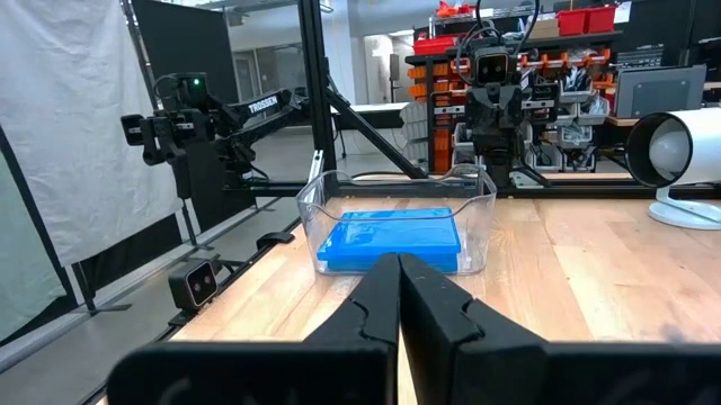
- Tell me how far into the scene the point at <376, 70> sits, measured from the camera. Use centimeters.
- Looks like 473.7 cm.
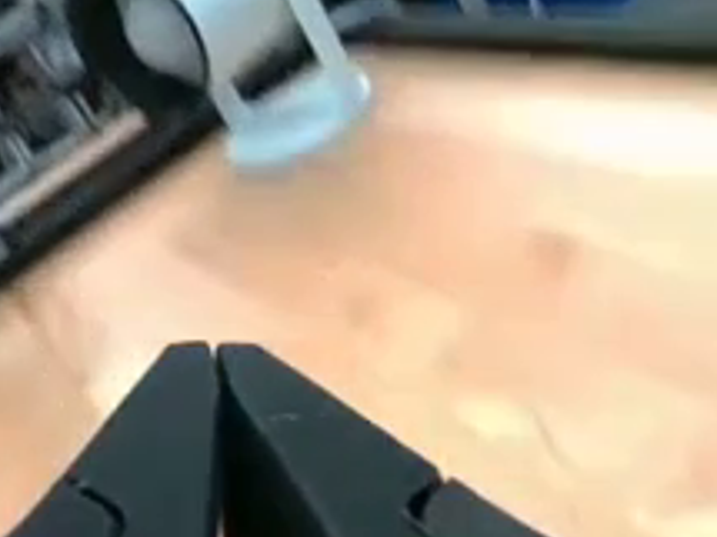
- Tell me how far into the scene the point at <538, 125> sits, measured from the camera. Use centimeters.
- Looks like 54.2 cm.
